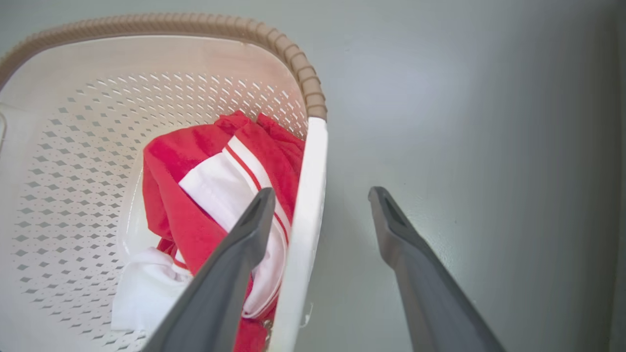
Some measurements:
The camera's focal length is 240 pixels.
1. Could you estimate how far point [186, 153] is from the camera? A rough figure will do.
~186 mm.
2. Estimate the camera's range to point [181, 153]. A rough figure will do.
~188 mm.
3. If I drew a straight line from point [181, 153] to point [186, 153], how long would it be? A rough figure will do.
~4 mm.
